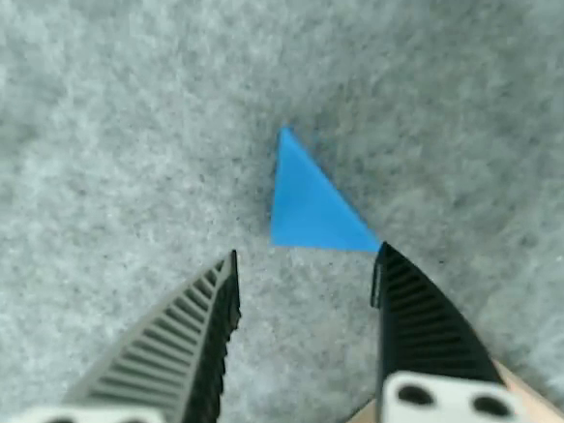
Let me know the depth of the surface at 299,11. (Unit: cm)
Approximately 10.9 centimetres
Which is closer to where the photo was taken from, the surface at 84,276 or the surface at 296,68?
The surface at 296,68
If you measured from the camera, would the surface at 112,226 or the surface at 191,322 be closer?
The surface at 191,322
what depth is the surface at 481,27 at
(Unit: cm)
Approximately 10.8 centimetres
